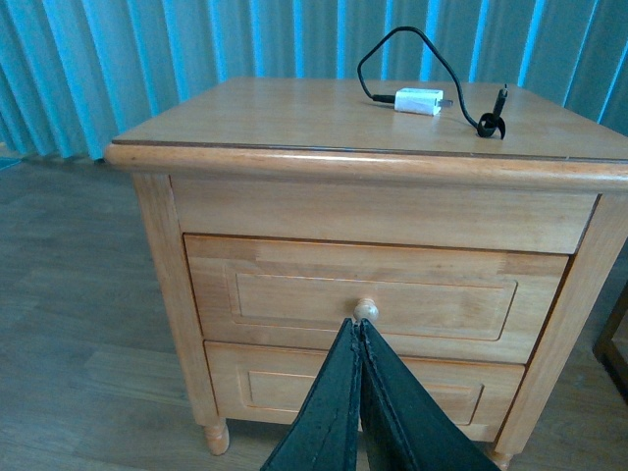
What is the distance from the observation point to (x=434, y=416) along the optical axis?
0.216 feet

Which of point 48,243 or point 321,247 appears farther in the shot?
point 48,243

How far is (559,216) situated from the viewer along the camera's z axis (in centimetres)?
33.1

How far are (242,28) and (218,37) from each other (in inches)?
3.70

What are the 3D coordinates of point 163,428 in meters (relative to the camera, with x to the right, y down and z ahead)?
(-0.247, 0.307, 0.633)

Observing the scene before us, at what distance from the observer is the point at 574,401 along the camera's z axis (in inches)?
26.33

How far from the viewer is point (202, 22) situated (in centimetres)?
132.3

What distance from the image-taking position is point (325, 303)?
40.7cm

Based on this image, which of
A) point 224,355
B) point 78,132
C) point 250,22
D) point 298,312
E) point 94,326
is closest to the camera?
point 298,312

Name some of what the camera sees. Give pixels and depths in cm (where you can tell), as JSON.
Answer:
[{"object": "small white box", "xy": [418, 102], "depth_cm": 42.1}, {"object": "honey-coloured wooden counter", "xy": [325, 118]}, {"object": "looped black cable", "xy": [412, 44]}, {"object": "knob", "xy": [366, 308], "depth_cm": 38.2}]

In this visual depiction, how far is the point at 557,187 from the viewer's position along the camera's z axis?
12.15 inches

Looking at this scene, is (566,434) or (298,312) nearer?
(298,312)

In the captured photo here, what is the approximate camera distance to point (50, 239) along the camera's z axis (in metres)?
1.148

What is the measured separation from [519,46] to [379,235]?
1.141 metres

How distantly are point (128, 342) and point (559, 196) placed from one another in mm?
793

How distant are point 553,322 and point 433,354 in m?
0.125

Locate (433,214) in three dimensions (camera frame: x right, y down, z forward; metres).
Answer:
(0.104, -0.023, 0.341)

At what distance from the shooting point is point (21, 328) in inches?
32.78
